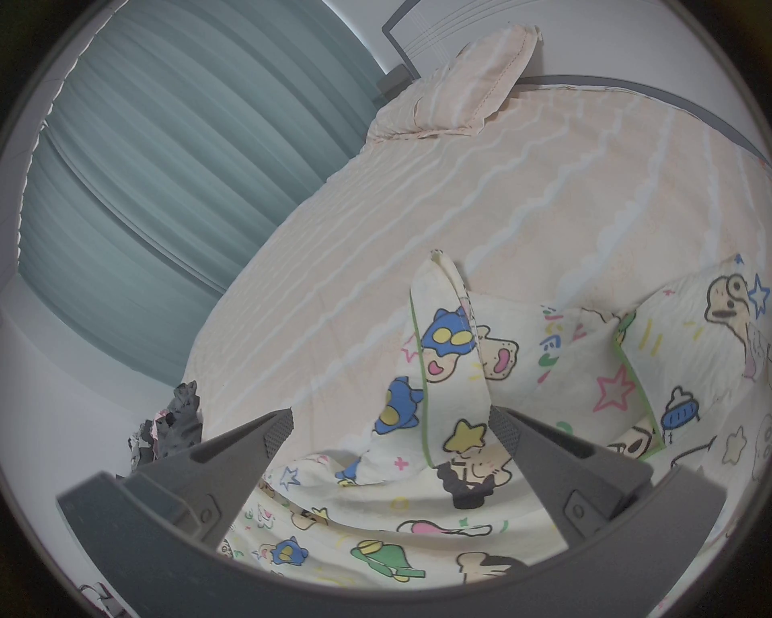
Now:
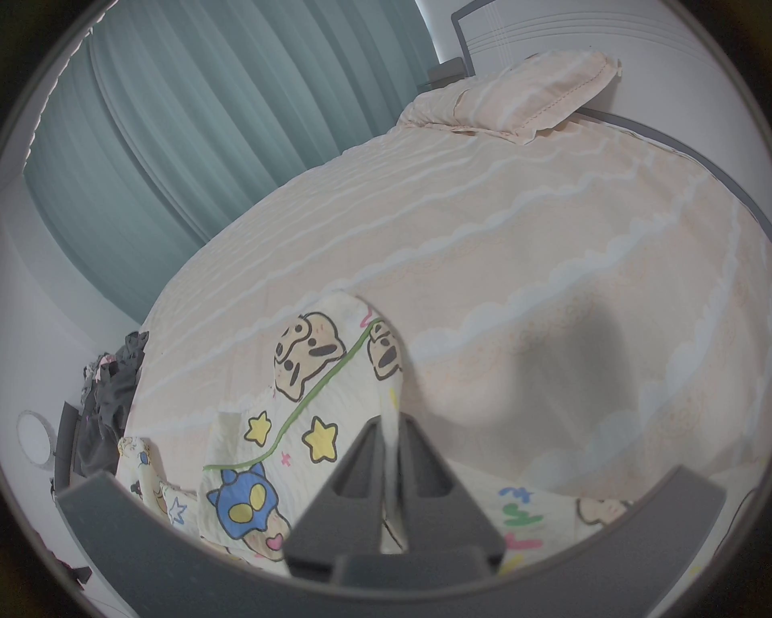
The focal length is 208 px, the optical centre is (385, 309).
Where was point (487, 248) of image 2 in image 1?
[467, 219]
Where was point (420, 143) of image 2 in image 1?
[395, 155]
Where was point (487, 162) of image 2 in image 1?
[453, 159]
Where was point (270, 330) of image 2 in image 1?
[337, 316]
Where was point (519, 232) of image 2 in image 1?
[484, 203]
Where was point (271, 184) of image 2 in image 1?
[270, 225]
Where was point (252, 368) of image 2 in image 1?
[332, 344]
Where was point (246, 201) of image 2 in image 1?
[251, 245]
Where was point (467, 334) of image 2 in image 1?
[468, 267]
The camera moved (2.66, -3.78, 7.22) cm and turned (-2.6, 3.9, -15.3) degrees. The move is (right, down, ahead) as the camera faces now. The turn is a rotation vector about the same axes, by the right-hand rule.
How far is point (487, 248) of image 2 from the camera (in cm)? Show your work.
Same point in image 1: (467, 219)
Lens distortion: too large to triangulate
Depth by eye: about 12.8 cm
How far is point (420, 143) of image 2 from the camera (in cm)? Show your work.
Same point in image 1: (395, 155)
Lens distortion: too large to triangulate
Depth by eye: about 37.2 cm
